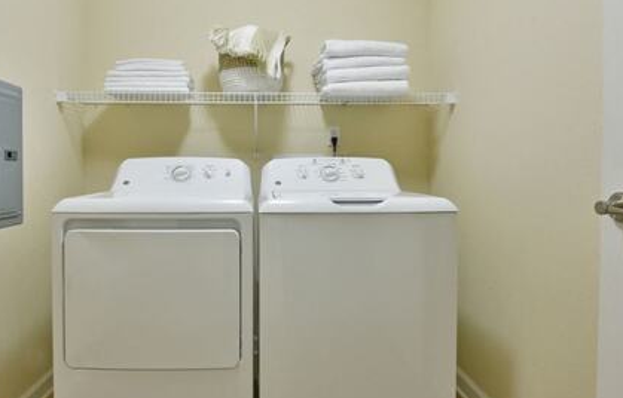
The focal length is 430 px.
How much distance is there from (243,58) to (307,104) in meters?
0.42

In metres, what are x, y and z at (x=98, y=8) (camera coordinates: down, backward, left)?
(-0.98, -2.06, 1.09)

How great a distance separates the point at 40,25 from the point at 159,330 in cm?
133

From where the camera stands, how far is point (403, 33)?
7.47ft

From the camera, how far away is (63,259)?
127 cm

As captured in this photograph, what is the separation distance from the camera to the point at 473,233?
6.24ft

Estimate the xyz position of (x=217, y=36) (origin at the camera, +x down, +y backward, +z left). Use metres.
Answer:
(-0.74, -1.89, 0.43)

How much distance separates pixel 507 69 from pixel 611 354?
3.21ft

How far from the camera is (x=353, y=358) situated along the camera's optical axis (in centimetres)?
142

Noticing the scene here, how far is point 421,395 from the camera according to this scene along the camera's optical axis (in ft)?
4.81

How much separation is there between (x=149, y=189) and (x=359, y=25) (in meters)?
1.35

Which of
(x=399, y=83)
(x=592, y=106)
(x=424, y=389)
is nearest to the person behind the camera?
(x=592, y=106)

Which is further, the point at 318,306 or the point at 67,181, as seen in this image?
the point at 67,181

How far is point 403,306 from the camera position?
1437 millimetres

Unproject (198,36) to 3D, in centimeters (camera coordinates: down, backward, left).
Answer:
(-83, -212, 58)

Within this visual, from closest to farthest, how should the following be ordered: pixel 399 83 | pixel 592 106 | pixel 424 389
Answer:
pixel 592 106 → pixel 424 389 → pixel 399 83

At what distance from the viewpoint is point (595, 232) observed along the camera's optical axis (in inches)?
49.2

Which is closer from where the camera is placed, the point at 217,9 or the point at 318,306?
the point at 318,306

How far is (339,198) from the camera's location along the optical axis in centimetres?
144

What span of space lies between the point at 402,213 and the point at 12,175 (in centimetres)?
136

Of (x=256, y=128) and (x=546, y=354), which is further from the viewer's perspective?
(x=256, y=128)

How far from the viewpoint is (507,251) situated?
65.0 inches

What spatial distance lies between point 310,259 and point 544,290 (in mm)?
722
